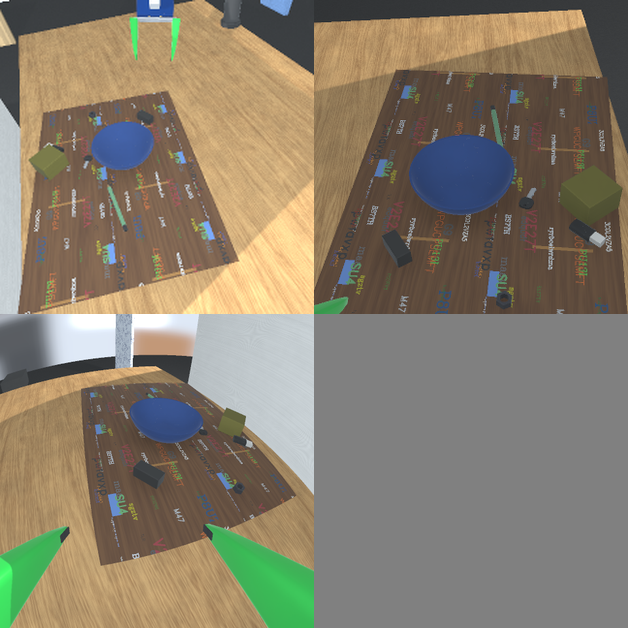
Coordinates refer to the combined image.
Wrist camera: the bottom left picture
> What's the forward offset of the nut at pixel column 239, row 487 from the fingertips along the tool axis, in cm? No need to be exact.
Roughly 17 cm
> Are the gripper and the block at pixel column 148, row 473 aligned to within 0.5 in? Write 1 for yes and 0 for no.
0
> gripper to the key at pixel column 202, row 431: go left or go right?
Right
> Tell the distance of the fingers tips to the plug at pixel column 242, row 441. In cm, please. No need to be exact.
Roughly 38 cm
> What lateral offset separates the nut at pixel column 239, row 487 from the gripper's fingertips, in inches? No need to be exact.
8 in right
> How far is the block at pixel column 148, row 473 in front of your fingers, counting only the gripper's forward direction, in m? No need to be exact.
Roughly 0.16 m
